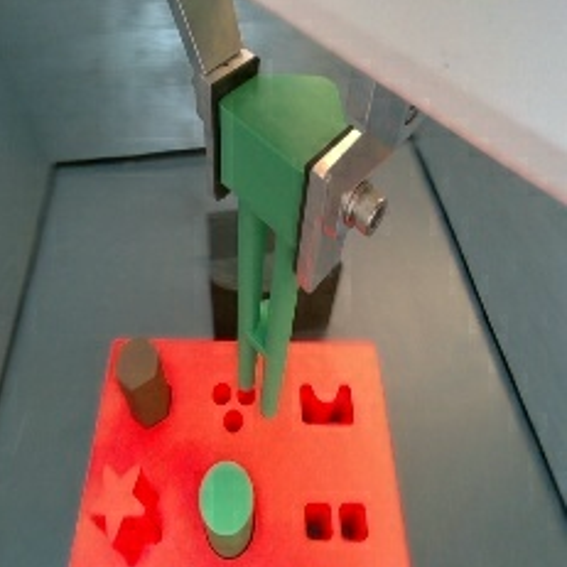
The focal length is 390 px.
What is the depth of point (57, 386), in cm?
37.0
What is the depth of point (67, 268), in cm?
43.6
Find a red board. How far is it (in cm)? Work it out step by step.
Location: (330, 531)
Edge pixels: (89, 474), (393, 474)
Size in the image = 393 - 89 = 304 px
Real size ≈ 22.6 cm
Distance from the camera = focal length × real size / size in the image = 390 × 22.6 / 304 = 29.0 cm
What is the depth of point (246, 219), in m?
0.16
